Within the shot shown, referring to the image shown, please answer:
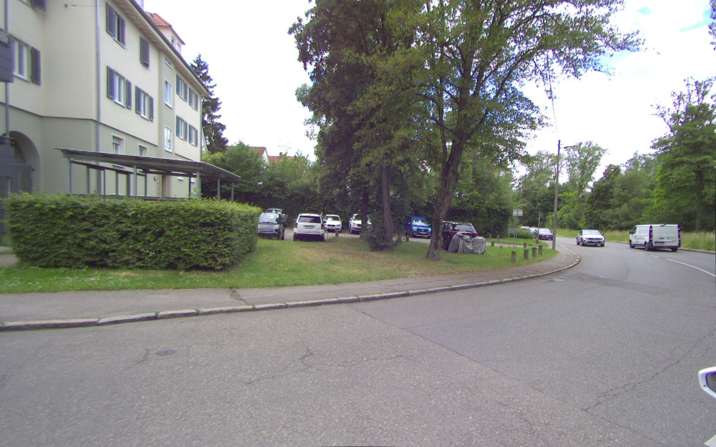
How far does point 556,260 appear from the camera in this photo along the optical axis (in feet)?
57.5

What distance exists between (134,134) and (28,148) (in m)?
5.26

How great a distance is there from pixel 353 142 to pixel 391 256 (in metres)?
4.55

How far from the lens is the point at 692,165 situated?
3666cm

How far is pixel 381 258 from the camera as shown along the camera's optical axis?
13711 mm

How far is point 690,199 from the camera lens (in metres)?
41.1

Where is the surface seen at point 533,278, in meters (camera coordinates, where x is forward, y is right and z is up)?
(12.27, 5.77, -1.66)

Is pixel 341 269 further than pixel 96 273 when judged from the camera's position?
Yes

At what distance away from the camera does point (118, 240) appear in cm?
888

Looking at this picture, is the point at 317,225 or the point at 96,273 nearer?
the point at 96,273

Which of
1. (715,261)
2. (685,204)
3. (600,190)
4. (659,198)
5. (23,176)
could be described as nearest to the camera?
(23,176)

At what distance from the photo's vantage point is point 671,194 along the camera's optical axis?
38277 mm

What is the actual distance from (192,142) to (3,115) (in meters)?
19.4

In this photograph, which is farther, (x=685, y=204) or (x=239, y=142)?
(x=685, y=204)

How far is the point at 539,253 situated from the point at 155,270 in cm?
1837

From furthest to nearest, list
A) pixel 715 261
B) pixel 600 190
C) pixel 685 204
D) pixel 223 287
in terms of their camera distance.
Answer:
pixel 600 190, pixel 685 204, pixel 715 261, pixel 223 287

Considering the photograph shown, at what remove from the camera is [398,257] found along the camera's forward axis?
14.4m

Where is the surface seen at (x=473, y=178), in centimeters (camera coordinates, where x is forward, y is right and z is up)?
(3777, 1157, 476)

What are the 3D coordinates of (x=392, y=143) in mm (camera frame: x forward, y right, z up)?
(13199, 1136, 2874)

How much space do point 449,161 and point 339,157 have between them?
222 inches

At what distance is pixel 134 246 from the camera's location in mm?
8888

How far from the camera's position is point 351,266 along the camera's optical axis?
1171cm

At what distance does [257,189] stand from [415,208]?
50.5 ft
